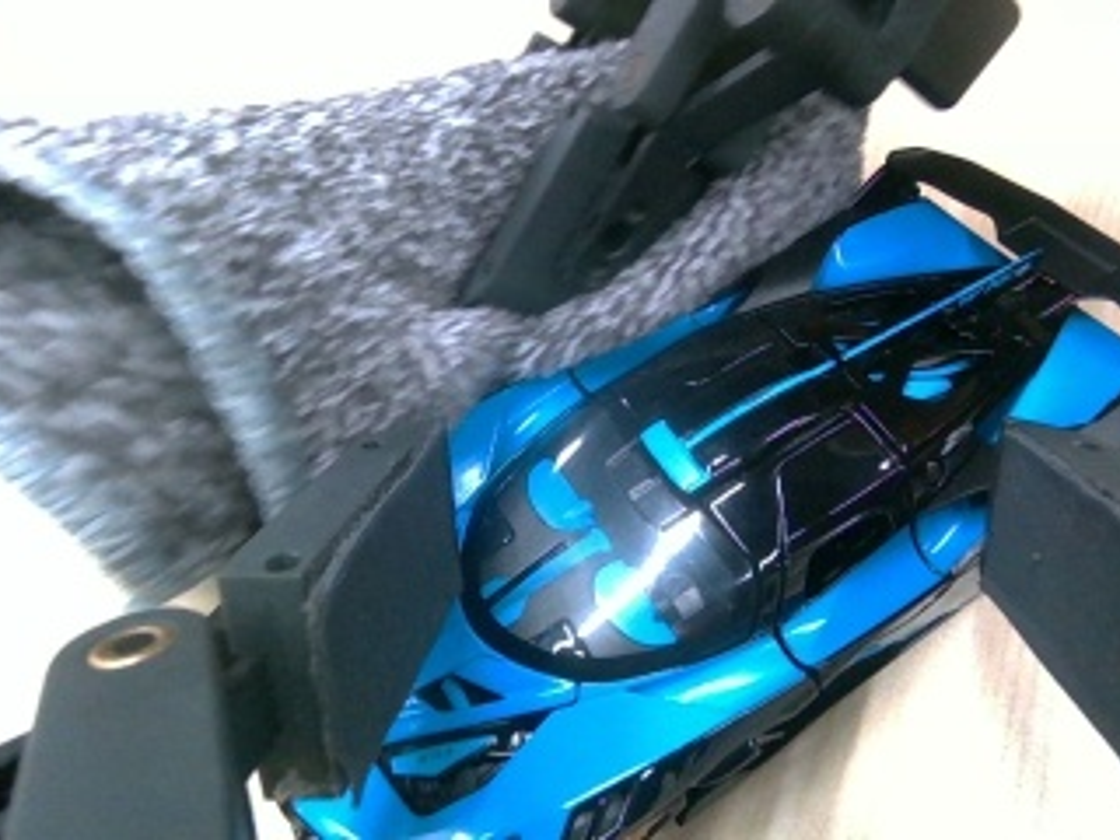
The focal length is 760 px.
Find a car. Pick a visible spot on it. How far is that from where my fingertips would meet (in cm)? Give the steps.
Where the fingertips would meet: at (712, 470), depth ≈ 11.4 cm
Car: at (722, 484), depth ≈ 9.9 cm
Ahead = object depth - fingertip depth = 9.9 - 11.4 = -1.5 cm
Right of the fingertips ≈ 0.0 cm
Down from the fingertips ≈ 0.1 cm
Total distance = sqrt(ahead^2 + right^2 + down^2) = sqrt((-1.5)^2 + 0.0^2 + 0.1^2) = 1.5 cm
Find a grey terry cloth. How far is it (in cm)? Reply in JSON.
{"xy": [187, 271], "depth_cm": 7.6}
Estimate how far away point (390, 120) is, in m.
0.10
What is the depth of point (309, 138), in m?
0.09
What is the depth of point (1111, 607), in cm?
6.8
